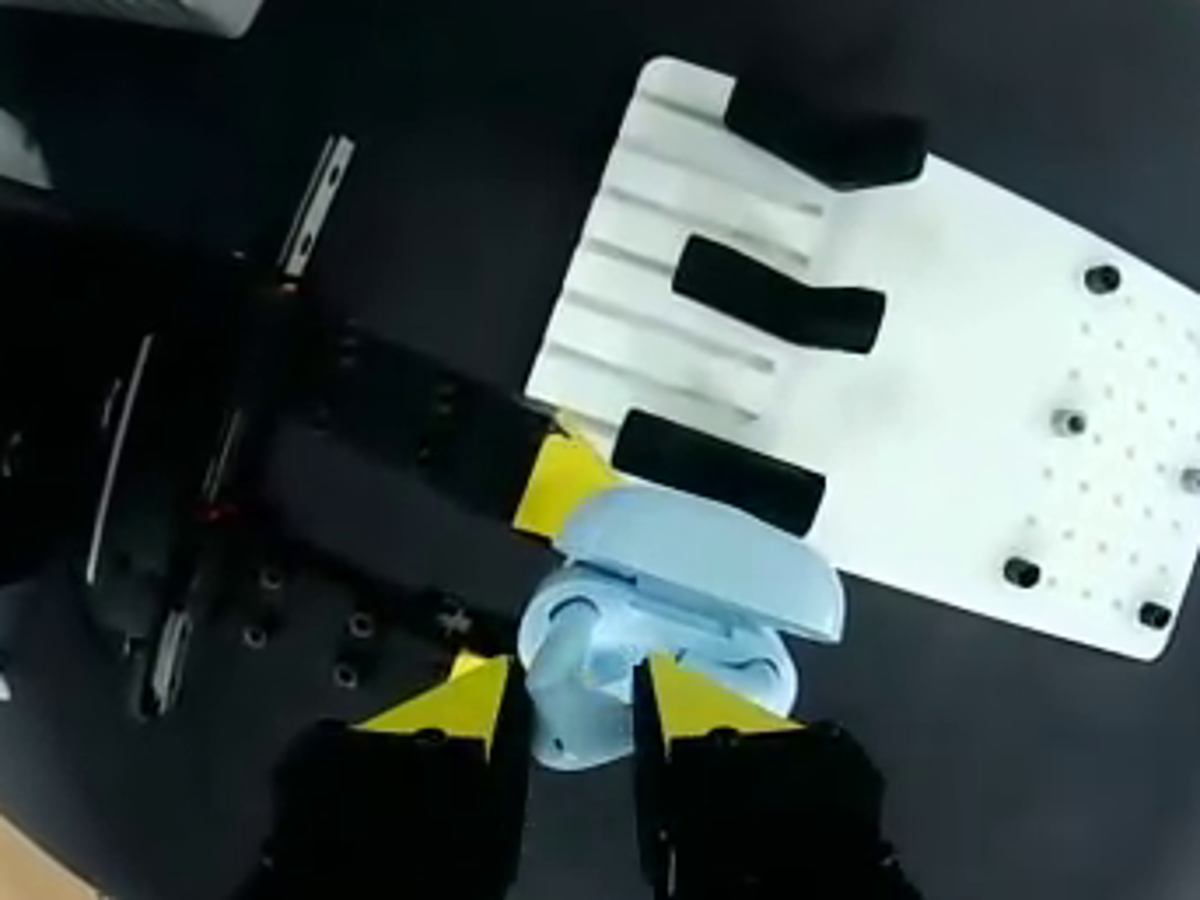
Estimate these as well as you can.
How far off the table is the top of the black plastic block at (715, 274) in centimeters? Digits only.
4.6

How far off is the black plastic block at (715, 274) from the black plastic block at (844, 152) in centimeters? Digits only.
6.2

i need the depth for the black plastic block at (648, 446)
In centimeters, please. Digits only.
23.2

